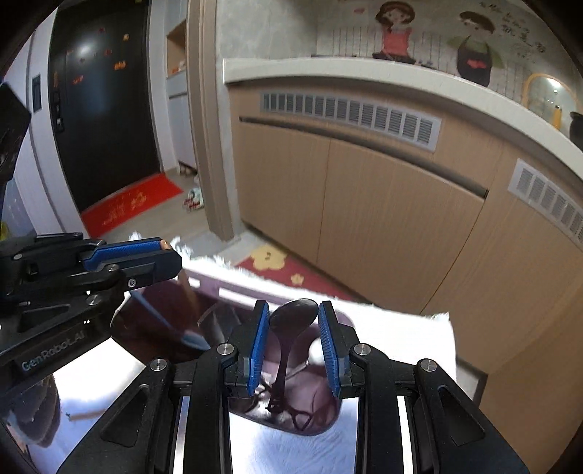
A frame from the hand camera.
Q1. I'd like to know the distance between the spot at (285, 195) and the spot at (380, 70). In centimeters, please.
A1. They're about 56.1 centimeters apart.

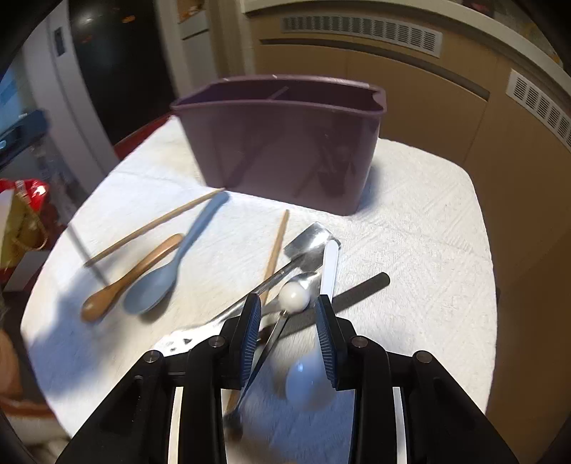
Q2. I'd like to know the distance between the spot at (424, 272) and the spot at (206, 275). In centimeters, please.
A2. They're about 18.7 centimeters apart.

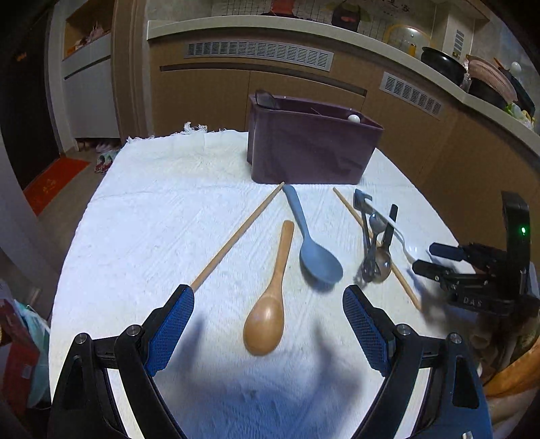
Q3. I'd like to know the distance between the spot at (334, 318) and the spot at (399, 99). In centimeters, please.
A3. They're about 80.6 centimeters apart.

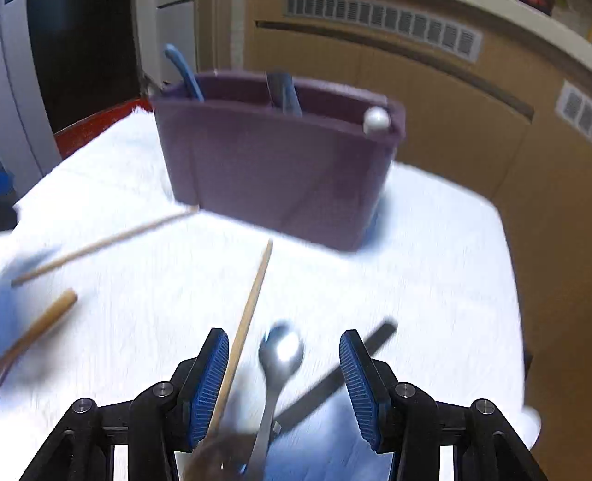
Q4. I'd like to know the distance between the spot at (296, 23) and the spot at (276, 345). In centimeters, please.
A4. They're about 88.5 centimeters apart.

